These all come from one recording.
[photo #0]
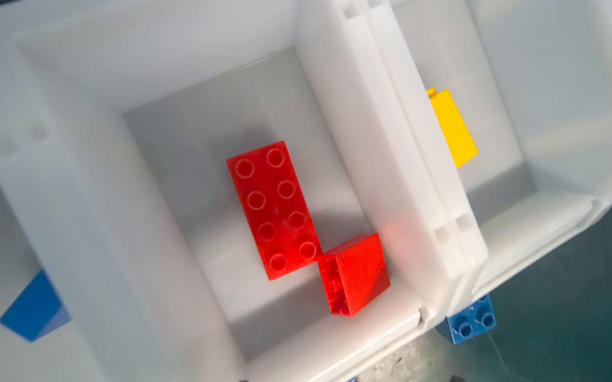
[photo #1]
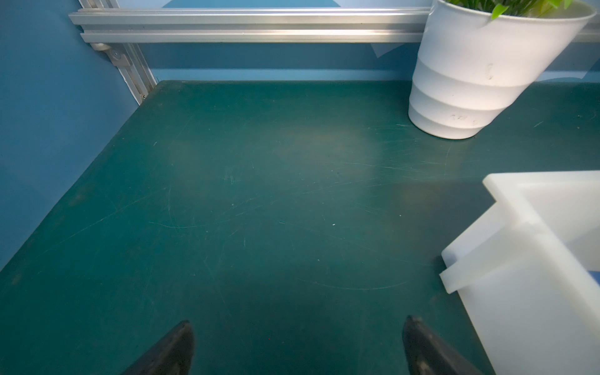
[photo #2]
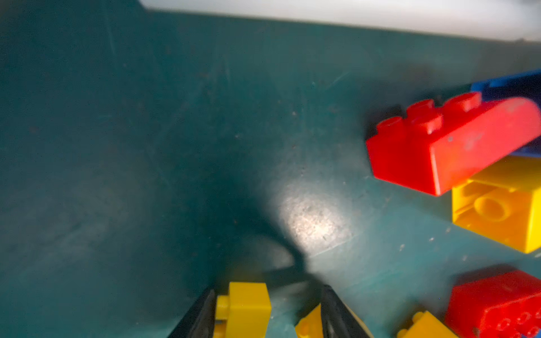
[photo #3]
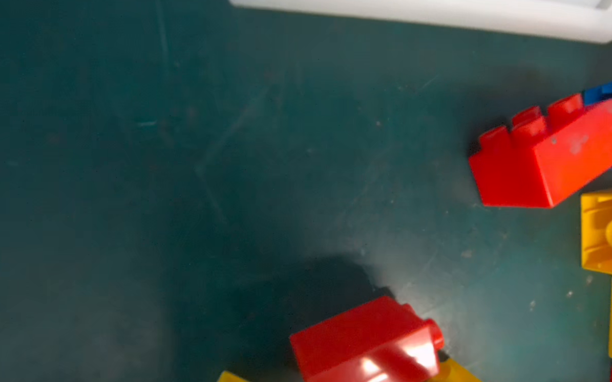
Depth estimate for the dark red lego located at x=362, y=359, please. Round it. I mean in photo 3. about 0.09m
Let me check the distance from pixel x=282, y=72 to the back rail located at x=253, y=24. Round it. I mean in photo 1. about 0.08m
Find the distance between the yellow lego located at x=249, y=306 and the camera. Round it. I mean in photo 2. about 0.08m
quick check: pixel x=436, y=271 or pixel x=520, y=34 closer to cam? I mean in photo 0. pixel x=436, y=271
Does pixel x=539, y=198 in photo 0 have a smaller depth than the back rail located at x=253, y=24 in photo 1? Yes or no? yes
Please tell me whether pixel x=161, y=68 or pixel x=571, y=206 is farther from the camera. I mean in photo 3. pixel x=571, y=206
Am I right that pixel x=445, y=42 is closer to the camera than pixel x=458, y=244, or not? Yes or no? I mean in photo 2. yes
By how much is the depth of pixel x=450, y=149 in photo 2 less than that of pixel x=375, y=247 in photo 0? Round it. 0.12m
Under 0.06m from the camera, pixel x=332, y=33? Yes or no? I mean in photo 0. no
